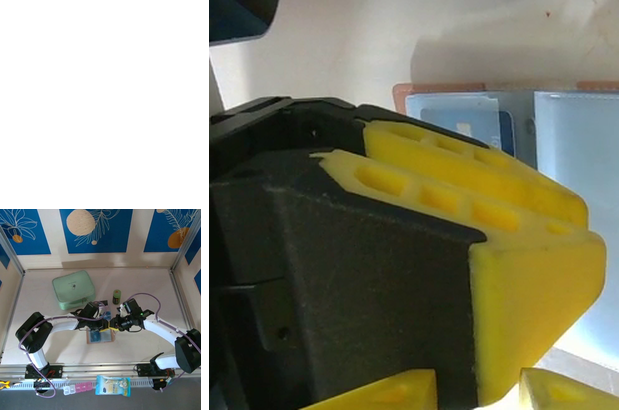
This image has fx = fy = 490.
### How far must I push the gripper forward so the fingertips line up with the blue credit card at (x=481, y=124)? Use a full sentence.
Ignoring sideways offset, the blue credit card at (x=481, y=124) is ahead of the fingertips along the tool axis by 117mm.

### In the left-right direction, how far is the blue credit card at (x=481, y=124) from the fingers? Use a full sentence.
In the left-right direction, the blue credit card at (x=481, y=124) is displaced from the claw by 1mm right.

